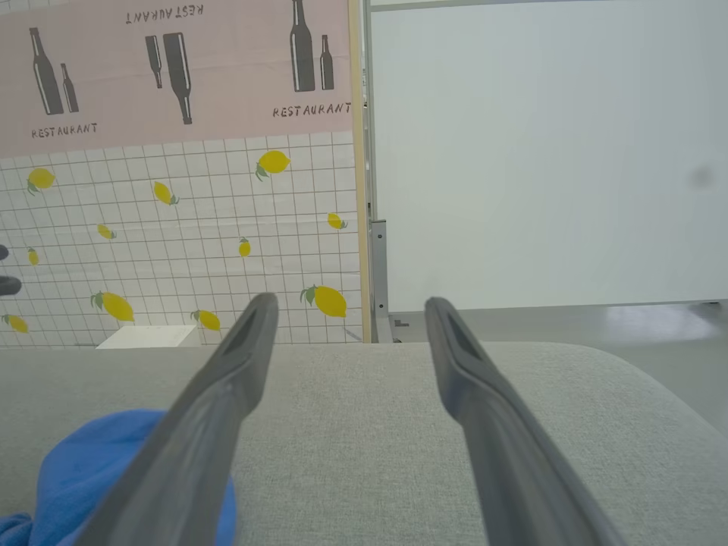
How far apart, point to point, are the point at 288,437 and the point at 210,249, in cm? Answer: Close to 71.6 centimetres.
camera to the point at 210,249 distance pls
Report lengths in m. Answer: 0.923 metres, roughly.
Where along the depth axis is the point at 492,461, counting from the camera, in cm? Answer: It's 7.0 centimetres away.
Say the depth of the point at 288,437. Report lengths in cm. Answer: I'd estimate 31.4 centimetres.
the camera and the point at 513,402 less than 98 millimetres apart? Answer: Yes
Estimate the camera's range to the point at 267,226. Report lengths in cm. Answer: 90.0 centimetres or so.
